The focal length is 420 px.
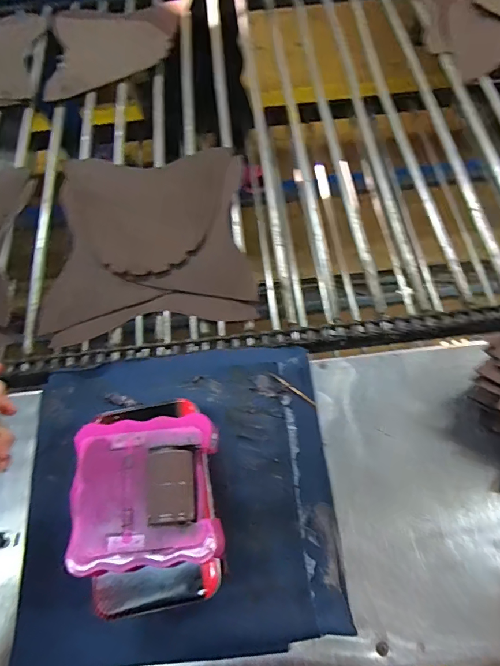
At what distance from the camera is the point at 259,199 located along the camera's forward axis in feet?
2.067

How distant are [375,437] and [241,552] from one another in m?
0.185

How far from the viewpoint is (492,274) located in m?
0.550

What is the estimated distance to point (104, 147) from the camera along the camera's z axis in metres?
0.712

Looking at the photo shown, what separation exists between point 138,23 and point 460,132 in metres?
0.617

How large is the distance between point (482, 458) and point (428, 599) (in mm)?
150

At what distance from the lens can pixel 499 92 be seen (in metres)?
0.717

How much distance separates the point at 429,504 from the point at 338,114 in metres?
0.641

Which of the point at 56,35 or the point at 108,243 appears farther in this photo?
the point at 56,35

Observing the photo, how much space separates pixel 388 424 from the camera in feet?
1.519

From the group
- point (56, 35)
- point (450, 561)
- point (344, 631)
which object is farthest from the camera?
point (56, 35)

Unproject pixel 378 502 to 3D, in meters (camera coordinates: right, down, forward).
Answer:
(0.134, 0.177, 0.434)

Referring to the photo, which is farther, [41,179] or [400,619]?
[41,179]

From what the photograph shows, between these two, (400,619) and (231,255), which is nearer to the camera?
(400,619)

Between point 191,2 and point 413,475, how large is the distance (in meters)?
0.965

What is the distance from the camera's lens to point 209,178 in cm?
65.5

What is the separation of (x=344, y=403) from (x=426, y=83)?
60.4cm

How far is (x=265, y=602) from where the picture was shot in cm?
38.2

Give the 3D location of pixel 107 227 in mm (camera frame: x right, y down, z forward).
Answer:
(-202, -150, 589)

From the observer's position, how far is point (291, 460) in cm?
44.2

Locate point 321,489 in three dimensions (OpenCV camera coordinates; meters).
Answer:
(0.075, 0.162, 0.431)

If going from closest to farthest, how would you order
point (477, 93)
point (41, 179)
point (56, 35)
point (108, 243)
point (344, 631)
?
point (344, 631), point (108, 243), point (41, 179), point (477, 93), point (56, 35)

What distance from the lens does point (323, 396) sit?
0.469 metres
